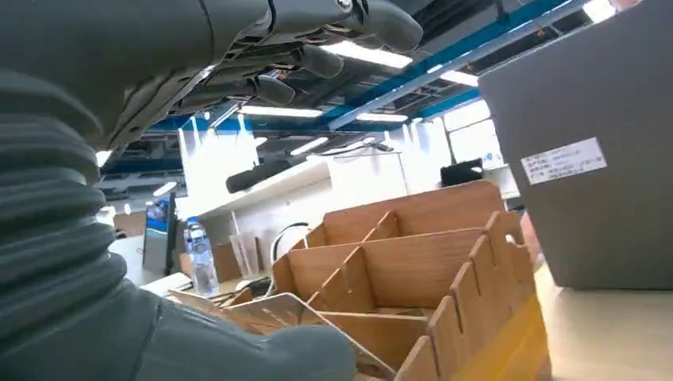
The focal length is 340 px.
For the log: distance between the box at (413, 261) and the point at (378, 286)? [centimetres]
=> Approximately 3.9 centimetres.
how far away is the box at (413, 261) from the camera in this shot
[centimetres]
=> Approximately 24.4 centimetres.
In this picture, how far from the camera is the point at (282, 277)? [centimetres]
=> Approximately 32.2 centimetres.
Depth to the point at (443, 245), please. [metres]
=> The camera is 0.229 metres from the point at (443, 245).
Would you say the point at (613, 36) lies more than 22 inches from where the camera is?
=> no
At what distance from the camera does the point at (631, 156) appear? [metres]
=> That's 0.286 metres.
